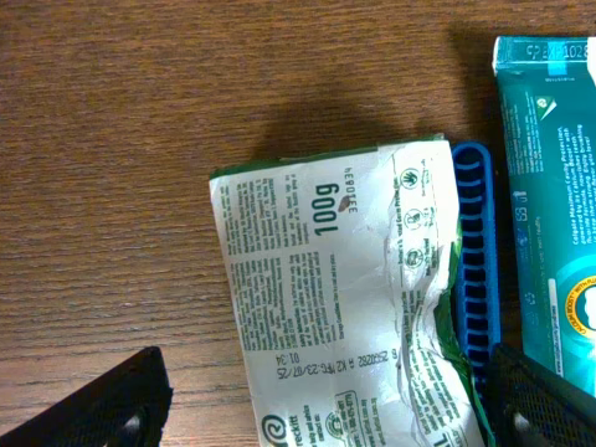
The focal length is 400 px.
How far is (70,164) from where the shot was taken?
0.407 feet

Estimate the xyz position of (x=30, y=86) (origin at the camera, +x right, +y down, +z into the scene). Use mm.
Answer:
(-78, -40, 123)

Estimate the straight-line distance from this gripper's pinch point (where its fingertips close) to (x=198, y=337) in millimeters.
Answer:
46

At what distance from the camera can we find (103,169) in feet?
0.40

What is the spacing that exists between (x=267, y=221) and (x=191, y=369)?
0.203 feet

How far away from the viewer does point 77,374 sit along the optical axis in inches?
5.04

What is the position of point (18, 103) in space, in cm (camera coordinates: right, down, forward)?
(-8.2, -3.5, 12.4)

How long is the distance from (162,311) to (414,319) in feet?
0.25

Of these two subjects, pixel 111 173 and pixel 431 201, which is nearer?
pixel 431 201

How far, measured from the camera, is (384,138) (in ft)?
0.37

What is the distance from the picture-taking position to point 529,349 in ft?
0.34

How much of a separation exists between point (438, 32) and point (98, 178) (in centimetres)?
10.7

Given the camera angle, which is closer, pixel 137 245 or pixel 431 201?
pixel 431 201

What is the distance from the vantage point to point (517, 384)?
77 millimetres

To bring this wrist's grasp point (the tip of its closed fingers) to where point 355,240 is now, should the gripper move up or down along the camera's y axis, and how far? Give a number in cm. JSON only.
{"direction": "up", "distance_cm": 3.0}

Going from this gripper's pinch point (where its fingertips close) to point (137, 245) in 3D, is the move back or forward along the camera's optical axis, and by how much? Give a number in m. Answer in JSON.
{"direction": "forward", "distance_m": 0.028}

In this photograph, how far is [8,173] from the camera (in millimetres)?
126

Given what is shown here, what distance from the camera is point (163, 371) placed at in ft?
0.32

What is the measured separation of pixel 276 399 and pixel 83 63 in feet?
0.35

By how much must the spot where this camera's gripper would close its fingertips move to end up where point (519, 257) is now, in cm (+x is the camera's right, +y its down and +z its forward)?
(5.1, -2.5, 0.6)

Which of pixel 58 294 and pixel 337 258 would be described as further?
pixel 58 294

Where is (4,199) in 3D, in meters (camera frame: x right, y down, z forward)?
(-0.087, -0.007, 0.126)

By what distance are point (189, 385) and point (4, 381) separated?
5.8 cm

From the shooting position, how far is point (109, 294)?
12.5 centimetres

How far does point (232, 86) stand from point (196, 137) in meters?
0.02
